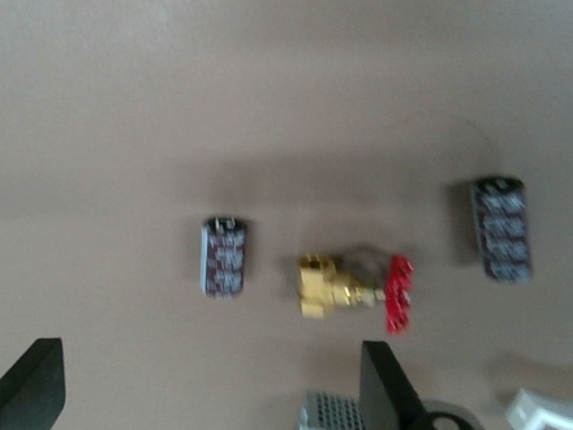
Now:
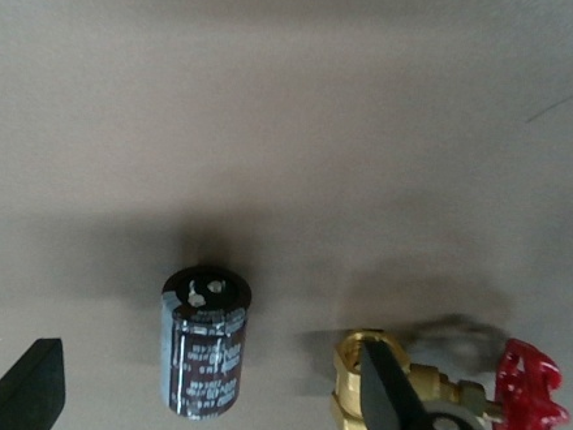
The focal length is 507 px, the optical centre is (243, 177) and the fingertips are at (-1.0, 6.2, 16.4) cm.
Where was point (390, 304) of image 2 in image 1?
[327, 237]
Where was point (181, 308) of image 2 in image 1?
[212, 232]
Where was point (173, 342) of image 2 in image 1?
[208, 249]
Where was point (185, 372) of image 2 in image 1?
[213, 268]
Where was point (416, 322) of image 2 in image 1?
[342, 248]
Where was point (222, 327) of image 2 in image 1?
[233, 242]
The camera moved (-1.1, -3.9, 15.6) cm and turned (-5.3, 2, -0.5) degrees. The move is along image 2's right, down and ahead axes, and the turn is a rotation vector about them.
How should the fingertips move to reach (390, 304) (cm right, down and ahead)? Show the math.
Match in image 1: (327, 237)
Lens distortion: small
With the camera's turn undone = (327, 237) rotated by (5.3, -2, 0.5) degrees = (308, 190)
Disparity in y = 190 - 304 = -114 px
Pixels from centre = 190 - 177 = 13 px
Depth = (focal length × move down - pixels from centre × move ahead) / disparity = (507 × (-3.9) - 13 × 15.6) / (-114) = (-1977.3 - 202.8) / (-114) = -2180.1 / (-114) = 19.1 cm
Right of the camera = (x - centre x) × depth / focal length = (390 - 243) × 19.1 / 507 = 5.5 cm
Down from the camera = (y - centre y) × depth / focal length = (304 - 177) × 19.1 / 507 = 4.8 cm
From the fingertips = (right, down, depth) - fingertips = (5.5, 4.8, 19.1) - (-1.0, 6.2, 16.4) = (6.5, -1.4, 2.7) cm
Is that point where the fingertips would close? no
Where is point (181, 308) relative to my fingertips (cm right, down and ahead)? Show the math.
Match in image 1: (212, 232)
Lens distortion: small
With the camera's turn undone = (212, 232) rotated by (5.3, -2, 0.5) degrees = (194, 185)
Disparity in y = 185 - 308 = -123 px
Pixels from centre = 185 - 177 = 8 px
Depth = (focal length × move down - pixels from centre × move ahead) / disparity = (507 × (-3.9) - 8 × 15.6) / (-123) = (-1977.3 - 124.8) / (-123) = -2102.1 / (-123) = 17.1 cm
Right of the camera = (x - centre x) × depth / focal length = (181 - 243) × 17.1 / 507 = -2.1 cm
Down from the camera = (y - centre y) × depth / focal length = (308 - 177) × 17.1 / 507 = 4.4 cm
From the fingertips = (right, down, depth) - fingertips = (-2.1, 4.4, 17.1) - (-1.0, 6.2, 16.4) = (-1.1, -1.8, 0.7) cm
Is that point where the fingertips would close? maybe
